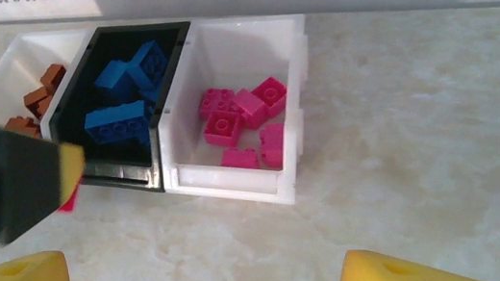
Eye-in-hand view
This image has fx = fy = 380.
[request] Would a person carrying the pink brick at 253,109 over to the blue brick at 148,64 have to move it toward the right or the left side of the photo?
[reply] Left.
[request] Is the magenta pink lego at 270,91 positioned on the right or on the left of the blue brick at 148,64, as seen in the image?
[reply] Right.
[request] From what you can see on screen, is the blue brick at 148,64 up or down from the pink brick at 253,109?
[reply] Up.
